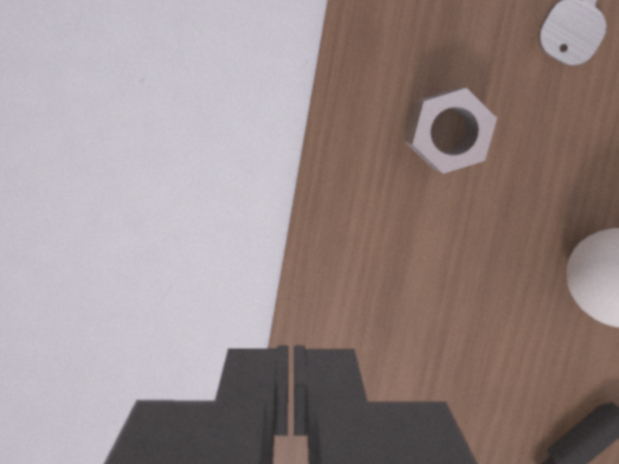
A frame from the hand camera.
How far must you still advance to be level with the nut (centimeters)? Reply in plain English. Along the gripper's pointing direction, the nut lies ahead of the fingertips by 13.0 centimetres.
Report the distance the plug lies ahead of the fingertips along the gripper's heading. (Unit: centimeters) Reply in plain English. The approach-axis offset between the TCP and the plug is 12.9 centimetres.
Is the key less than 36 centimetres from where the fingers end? Yes
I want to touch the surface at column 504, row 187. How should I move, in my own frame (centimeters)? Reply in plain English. In the tool frame, the surface at column 504, row 187 is offset from the fingertips by 9.9 centimetres right, 1.5 centimetres up and 14.1 centimetres forward.
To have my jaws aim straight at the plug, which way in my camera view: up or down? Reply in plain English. For the fingers to point right at the plug, the wrist-cam view says move down.
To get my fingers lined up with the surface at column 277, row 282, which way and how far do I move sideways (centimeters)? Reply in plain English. In the left-right direction, the surface at column 277, row 282 is displaced from the claw by 0.7 centimetres left.
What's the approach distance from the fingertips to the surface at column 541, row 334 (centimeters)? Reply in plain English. To be level with the surface at column 541, row 334, the gripper must still advance 14.1 centimetres.
